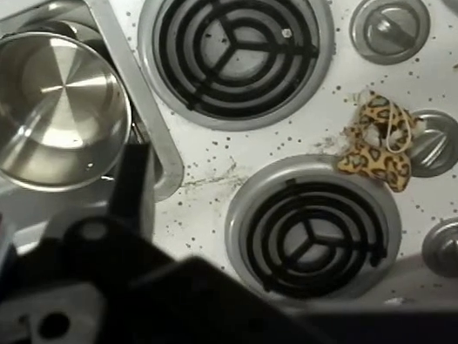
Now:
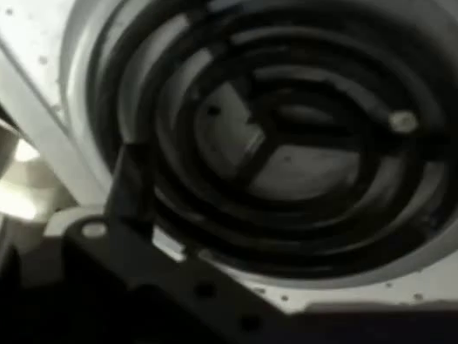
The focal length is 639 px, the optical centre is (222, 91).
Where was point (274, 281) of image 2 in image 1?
[225, 125]
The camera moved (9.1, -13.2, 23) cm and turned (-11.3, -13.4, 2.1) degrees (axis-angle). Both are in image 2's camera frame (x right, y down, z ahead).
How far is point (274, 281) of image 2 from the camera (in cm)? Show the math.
Match in image 1: (225, 125)
Lens distortion: small
With the camera's turn undone = (225, 125) rotated by (11.3, 13.4, -2.1) degrees = (378, -6)
Disparity in y = -6 - 281 = -287 px
Pixels from centre = -6 - 91 = -97 px
Depth = (focal length * move down - pixels from centre * move ahead) / disparity = (639 * (-13.2) - (-97) * 23) / (-287) = (-8434.8 - (-2231)) / (-287) = -6203.8 / (-287) = 21.6 cm
